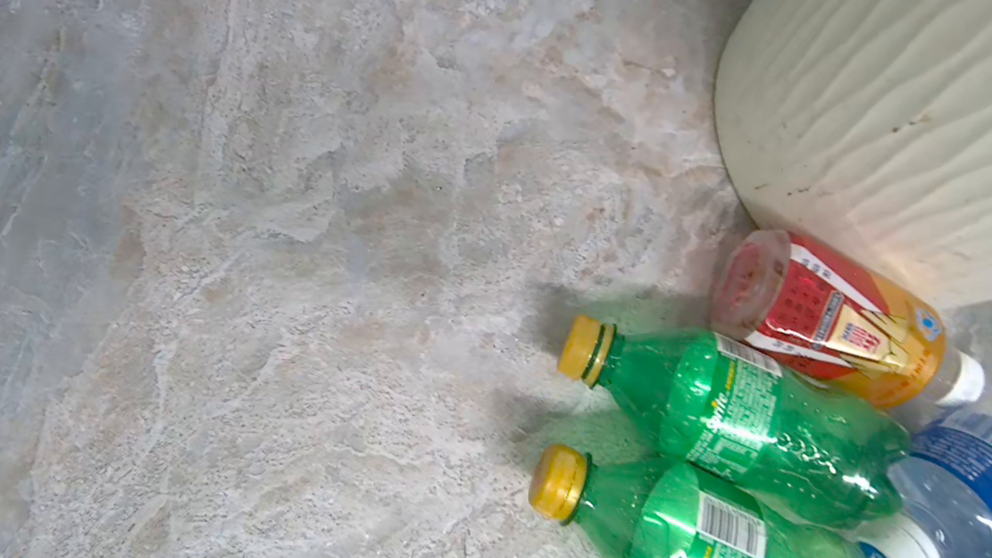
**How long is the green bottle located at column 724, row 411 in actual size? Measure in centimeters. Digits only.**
16.0

